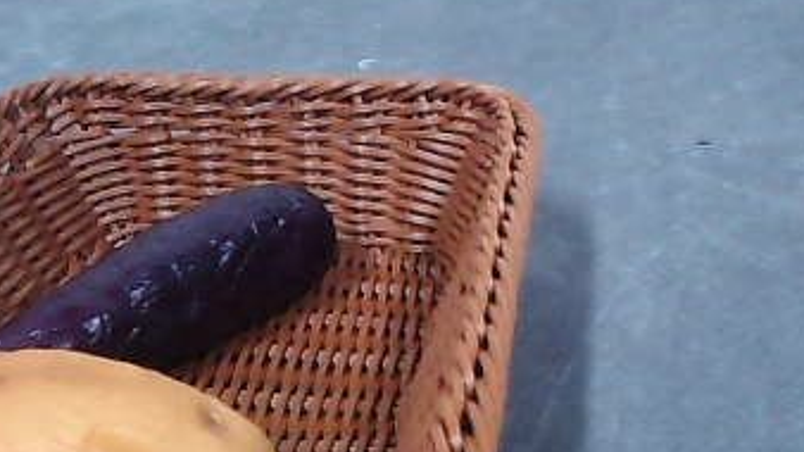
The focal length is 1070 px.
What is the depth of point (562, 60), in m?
0.55
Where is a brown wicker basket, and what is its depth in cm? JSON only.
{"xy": [377, 384], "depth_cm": 32.7}
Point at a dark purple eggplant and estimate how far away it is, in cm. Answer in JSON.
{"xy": [224, 265], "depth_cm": 32.0}
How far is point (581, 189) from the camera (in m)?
0.44
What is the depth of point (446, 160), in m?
0.37
